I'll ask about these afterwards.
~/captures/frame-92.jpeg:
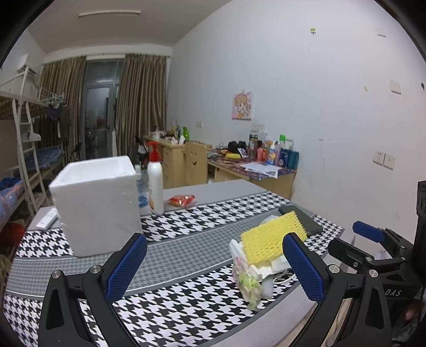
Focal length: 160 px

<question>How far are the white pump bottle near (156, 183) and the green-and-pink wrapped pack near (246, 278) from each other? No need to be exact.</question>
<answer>approximately 312 millimetres</answer>
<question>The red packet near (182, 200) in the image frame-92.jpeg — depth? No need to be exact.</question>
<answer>approximately 497 millimetres</answer>
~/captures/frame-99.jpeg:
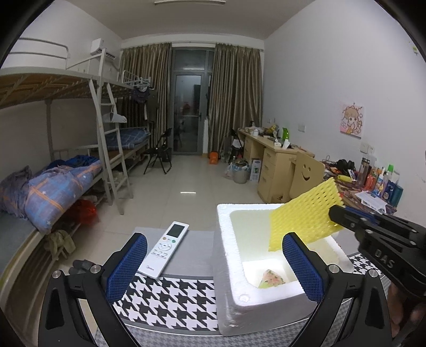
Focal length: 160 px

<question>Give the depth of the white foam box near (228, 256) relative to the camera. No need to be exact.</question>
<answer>approximately 175 millimetres</answer>
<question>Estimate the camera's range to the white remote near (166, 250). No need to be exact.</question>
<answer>approximately 345 millimetres</answer>
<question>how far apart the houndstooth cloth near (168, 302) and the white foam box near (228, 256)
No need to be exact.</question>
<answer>approximately 186 millimetres</answer>
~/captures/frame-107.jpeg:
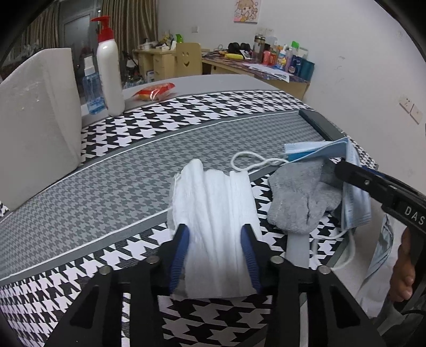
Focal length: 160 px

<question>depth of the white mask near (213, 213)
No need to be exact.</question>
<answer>approximately 124 millimetres</answer>
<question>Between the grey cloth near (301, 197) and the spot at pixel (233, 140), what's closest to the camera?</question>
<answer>the grey cloth near (301, 197)</answer>
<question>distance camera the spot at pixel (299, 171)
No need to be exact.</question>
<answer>approximately 154 millimetres</answer>
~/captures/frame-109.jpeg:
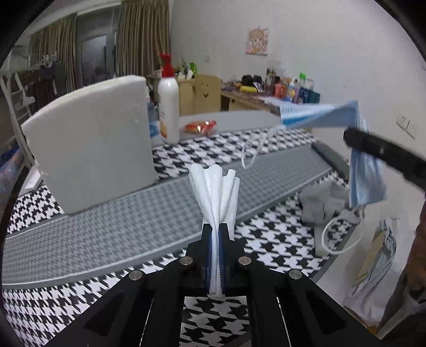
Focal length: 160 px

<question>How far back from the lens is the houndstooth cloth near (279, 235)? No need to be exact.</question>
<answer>approximately 197 millimetres</answer>
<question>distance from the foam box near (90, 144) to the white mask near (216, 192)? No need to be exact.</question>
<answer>approximately 160 millimetres</answer>
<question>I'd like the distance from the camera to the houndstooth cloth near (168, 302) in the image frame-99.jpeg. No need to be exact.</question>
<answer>approximately 245 millimetres</answer>
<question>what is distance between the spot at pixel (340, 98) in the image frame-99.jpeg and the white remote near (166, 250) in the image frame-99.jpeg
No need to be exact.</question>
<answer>approximately 1957 millimetres</answer>
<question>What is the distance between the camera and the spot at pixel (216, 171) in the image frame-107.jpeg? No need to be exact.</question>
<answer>approximately 147 millimetres</answer>
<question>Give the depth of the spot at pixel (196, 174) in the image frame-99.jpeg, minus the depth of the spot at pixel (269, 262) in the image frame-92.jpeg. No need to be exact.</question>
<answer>2541 millimetres</answer>
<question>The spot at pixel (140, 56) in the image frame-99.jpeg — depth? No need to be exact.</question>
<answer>approximately 2597 millimetres</answer>
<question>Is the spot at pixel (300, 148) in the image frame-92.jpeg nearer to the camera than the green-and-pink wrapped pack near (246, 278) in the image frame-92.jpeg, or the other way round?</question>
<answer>the green-and-pink wrapped pack near (246, 278) in the image frame-92.jpeg</answer>
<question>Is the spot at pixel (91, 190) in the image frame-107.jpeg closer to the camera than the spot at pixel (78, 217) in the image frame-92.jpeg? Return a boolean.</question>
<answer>true</answer>
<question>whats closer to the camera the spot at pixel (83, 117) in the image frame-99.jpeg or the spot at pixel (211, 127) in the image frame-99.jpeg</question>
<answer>the spot at pixel (83, 117) in the image frame-99.jpeg</answer>
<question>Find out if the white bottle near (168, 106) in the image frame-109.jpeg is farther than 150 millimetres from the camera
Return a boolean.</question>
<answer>true</answer>
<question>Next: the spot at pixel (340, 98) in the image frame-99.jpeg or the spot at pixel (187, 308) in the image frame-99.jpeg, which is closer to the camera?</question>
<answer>the spot at pixel (187, 308) in the image frame-99.jpeg</answer>
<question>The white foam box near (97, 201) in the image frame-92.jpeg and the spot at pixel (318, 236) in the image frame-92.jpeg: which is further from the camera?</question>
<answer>the spot at pixel (318, 236) in the image frame-92.jpeg</answer>
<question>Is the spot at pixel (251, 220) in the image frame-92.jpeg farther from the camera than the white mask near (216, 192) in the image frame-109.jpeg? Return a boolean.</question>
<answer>true</answer>
